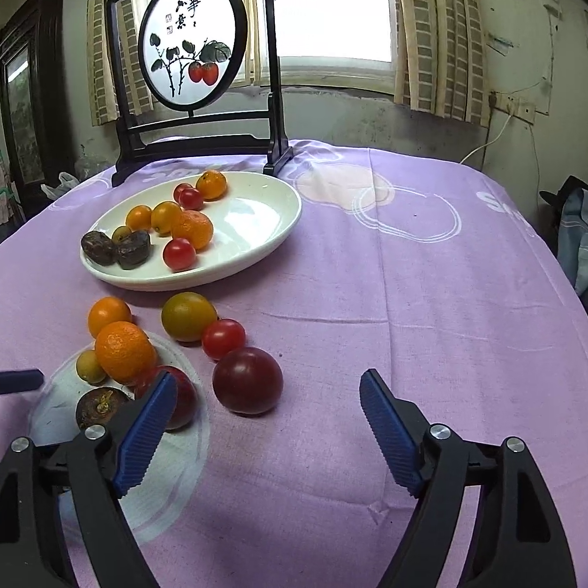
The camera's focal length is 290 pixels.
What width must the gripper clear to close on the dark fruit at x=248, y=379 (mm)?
approx. 39mm
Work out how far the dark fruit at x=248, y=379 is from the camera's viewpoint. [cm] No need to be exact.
approx. 15cm
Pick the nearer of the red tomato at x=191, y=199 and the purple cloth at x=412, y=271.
the purple cloth
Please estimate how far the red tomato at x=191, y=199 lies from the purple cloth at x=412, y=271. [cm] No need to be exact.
approx. 28cm
